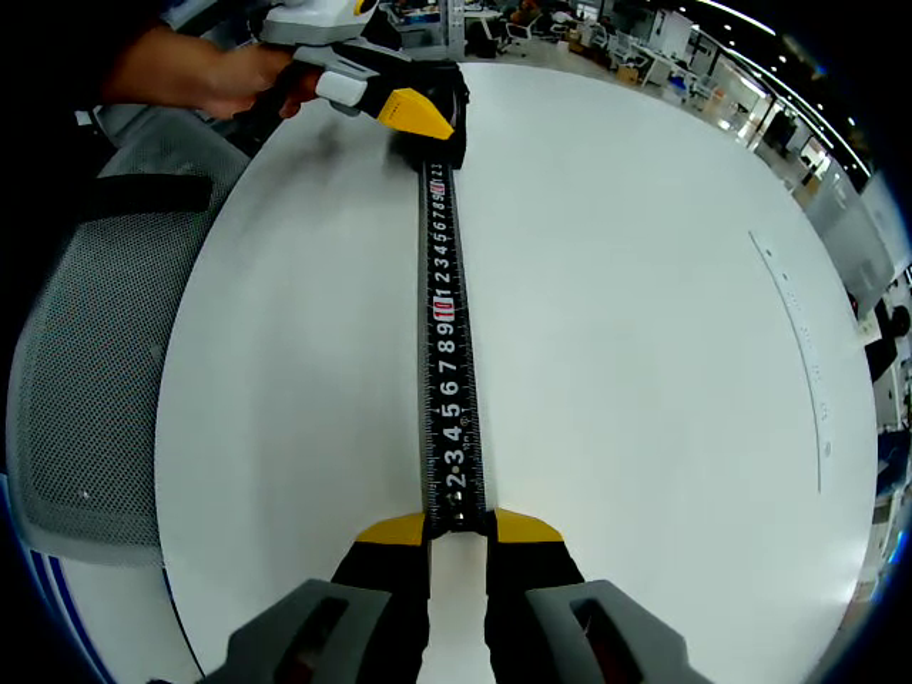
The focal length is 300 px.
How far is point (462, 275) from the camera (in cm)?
15.0
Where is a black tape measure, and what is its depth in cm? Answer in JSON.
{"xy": [451, 438], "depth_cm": 11.7}
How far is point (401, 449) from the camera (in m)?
0.14
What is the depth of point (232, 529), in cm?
11.8
